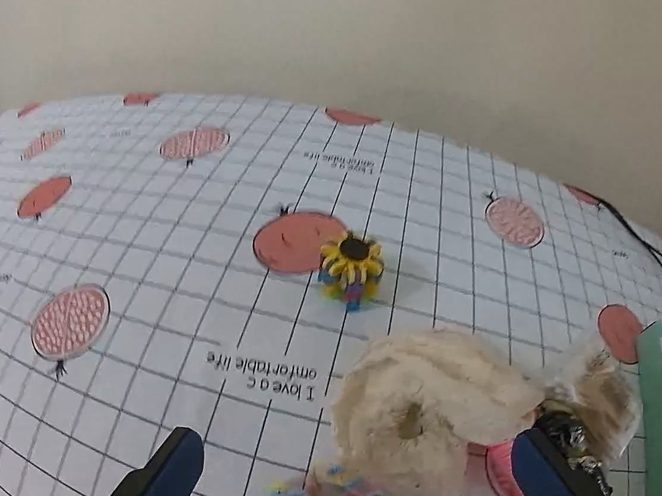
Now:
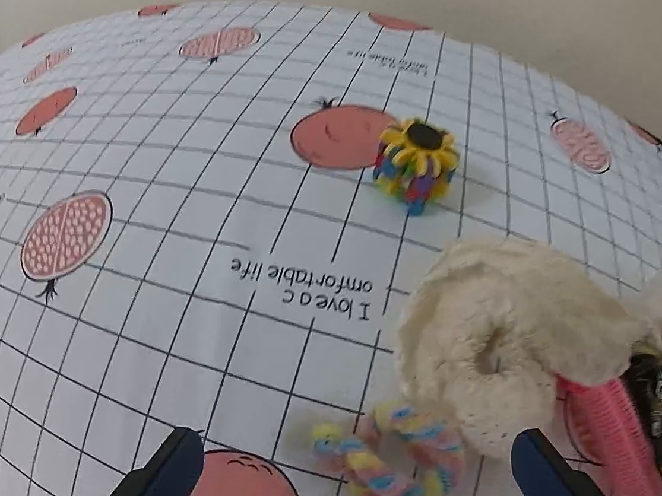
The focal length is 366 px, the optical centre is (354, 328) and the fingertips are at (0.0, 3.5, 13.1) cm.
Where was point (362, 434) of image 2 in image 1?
[308, 486]
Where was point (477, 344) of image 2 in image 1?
[398, 416]
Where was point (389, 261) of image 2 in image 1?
[330, 353]
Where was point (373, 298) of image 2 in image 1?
[317, 382]
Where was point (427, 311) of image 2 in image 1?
[356, 393]
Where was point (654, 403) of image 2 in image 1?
[570, 452]
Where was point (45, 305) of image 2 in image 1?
[56, 381]
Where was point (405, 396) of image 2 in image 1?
[340, 457]
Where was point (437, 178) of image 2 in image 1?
[365, 283]
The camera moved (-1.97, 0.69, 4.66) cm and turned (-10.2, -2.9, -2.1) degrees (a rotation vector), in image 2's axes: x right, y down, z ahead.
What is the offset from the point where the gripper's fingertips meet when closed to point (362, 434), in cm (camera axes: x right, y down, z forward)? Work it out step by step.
Same point in image 1: (308, 486)
Lens distortion: too large to triangulate
Depth by eye ≈ 13.5 cm
Right of the camera = (x − centre x) × depth / focal length = (362 − 354) × 13.5 / 366 = 0.3 cm
Down from the camera = (y − centre y) × depth / focal length = (434 − 328) × 13.5 / 366 = 3.9 cm
Offset = (right, down, depth) − fingertips = (0.3, 3.9, 13.5) − (0.0, 3.5, 13.1) = (0.3, 0.4, 0.4) cm
Between the fingers? yes
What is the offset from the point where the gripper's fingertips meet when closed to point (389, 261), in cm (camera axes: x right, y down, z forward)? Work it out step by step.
Same point in image 1: (330, 353)
Lens distortion: small
Corrected for the turn = (330, 353) rotated by (10.2, 2.9, 2.1) degrees = (349, 287)
Shift in x = 349 − 389 = -40 px
Pixels from centre = 349 − 354 = -5 px
Depth = (focal length × move right − pixels from centre × move ahead) / shift = (366 × (-1.97) − (-5) × 4.66) / (-40) = (-721.02 − (-23.3)) / (-40) = -697.72 / (-40) = 17.4 cm
Right of the camera = (x − centre x) × depth / focal length = (389 − 354) × 17.4 / 366 = 1.7 cm
Down from the camera = (y − centre y) × depth / focal length = (261 − 328) × 17.4 / 366 = -3.2 cm
Offset = (right, down, depth) − fingertips = (1.7, -3.2, 17.4) − (0.0, 3.5, 13.1) = (1.7, -6.7, 4.3) cm
Between the fingers? no
